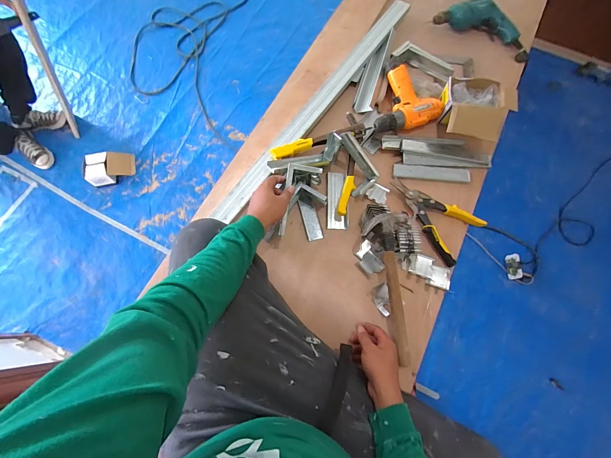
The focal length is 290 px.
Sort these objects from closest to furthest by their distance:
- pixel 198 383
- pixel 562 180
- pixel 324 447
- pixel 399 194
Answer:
pixel 324 447 → pixel 198 383 → pixel 399 194 → pixel 562 180

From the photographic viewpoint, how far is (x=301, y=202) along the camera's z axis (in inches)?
27.69

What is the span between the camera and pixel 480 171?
29.60 inches

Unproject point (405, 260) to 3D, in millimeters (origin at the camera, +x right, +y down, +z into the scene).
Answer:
(231, 74, 665)

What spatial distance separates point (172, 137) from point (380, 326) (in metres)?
1.498

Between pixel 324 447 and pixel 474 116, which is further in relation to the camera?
pixel 474 116

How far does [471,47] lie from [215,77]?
1384 millimetres

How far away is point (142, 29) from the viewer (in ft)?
5.802

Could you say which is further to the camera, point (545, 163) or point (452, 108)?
point (545, 163)

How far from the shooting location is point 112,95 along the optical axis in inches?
64.96

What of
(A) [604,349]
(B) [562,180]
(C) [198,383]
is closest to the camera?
(C) [198,383]

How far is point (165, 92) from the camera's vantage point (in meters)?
1.674

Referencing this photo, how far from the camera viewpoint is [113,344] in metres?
0.273

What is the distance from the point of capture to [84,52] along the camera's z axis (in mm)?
1712

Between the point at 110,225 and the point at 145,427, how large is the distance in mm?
1485

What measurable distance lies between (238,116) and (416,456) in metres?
1.658

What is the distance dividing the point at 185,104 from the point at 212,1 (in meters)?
0.779

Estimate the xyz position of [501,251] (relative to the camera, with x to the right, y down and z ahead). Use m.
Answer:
(0.974, 0.113, 1.429)

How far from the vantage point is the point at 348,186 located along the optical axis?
0.687 m

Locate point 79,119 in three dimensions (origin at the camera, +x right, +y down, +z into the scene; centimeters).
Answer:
(-122.2, -59.3, 155.3)

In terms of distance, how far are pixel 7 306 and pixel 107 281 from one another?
1.486 ft

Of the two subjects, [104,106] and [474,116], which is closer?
[474,116]

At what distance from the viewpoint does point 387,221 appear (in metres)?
0.619
